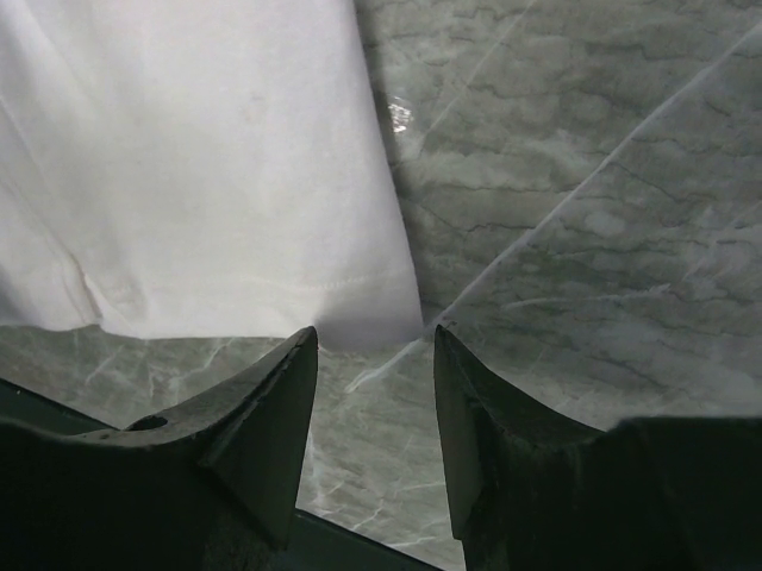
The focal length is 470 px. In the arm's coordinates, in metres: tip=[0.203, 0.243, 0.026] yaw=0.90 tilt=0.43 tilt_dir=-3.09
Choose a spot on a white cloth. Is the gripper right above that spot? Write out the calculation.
White cloth: pixel (197, 189)
Spot straight below the gripper: (384, 321)
Error right in the picture ≈ -0.062 m
Error up in the picture ≈ 0.041 m
Picture right, in the arm's axes = (cos(yaw), sin(yaw)) = (cos(0.90), sin(0.90)) = (0.622, 0.783)
Picture up, in the arm's axes = (-sin(yaw), cos(yaw)) = (-0.783, 0.622)
Move = error right · picture right + error up · picture up = -0.062 · (0.622, 0.783) + 0.041 · (-0.783, 0.622) = (-0.071, -0.023) m
Target = tip + move = (0.203, 0.243) + (-0.071, -0.023) = (0.132, 0.220) m
Distance to move = √((-0.071)² + (-0.023)²) = 0.075 m
Lined up (within 0.02 m)? 0.075 ≥ 0.02, so no
